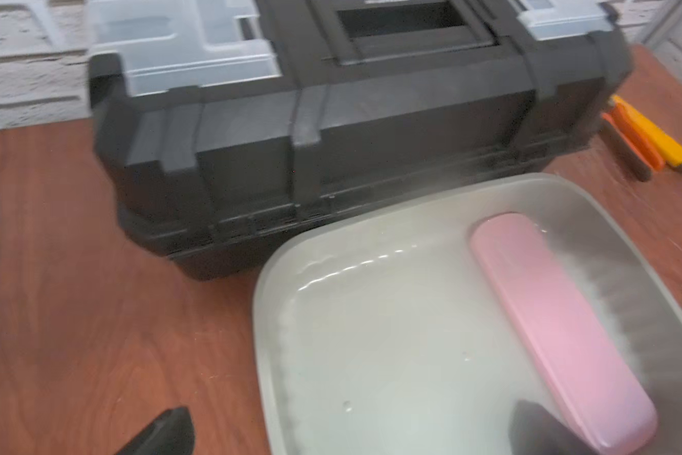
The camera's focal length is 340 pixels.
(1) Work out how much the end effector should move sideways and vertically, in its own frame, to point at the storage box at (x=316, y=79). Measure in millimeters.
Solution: The gripper should go 23 mm left and 67 mm up.
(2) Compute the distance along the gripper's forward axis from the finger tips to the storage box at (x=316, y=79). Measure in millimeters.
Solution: Around 153 mm to go.
